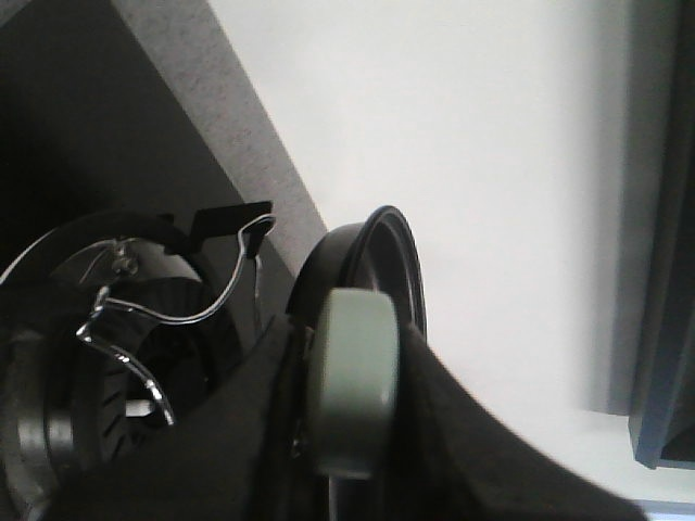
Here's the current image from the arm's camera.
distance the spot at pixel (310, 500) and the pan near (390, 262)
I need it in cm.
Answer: 15.2
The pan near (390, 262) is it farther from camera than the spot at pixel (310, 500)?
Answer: Yes
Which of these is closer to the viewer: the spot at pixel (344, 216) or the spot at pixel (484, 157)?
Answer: spot at pixel (484, 157)
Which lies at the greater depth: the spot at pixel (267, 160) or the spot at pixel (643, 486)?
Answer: spot at pixel (643, 486)
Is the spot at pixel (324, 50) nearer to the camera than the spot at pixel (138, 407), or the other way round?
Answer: spot at pixel (138, 407)
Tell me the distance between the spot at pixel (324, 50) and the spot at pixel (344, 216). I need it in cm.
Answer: 19.0
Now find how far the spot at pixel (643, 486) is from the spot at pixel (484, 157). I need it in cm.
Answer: 86.1
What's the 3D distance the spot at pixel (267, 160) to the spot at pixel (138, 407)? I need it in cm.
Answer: 27.1
